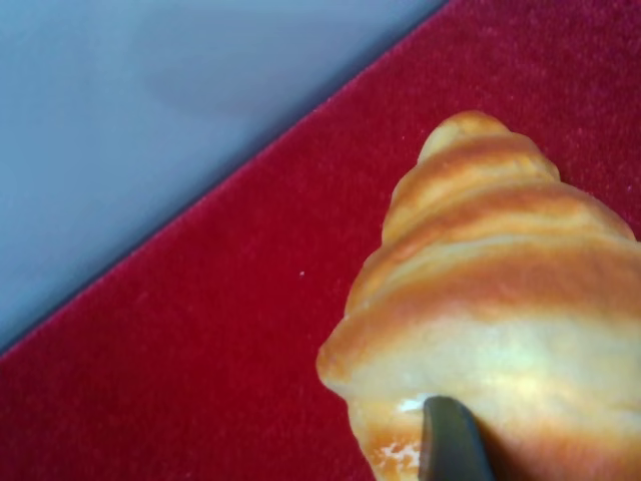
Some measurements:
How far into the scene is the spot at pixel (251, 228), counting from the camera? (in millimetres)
185 millimetres or so.
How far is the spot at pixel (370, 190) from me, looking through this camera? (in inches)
Roughly 7 inches from the viewpoint.
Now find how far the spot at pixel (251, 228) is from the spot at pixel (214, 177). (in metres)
Around 0.03 metres.
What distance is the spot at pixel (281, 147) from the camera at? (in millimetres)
About 198 millimetres.
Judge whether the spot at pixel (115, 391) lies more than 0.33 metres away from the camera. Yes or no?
no
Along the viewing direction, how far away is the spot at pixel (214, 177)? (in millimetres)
I'd say 206 millimetres.
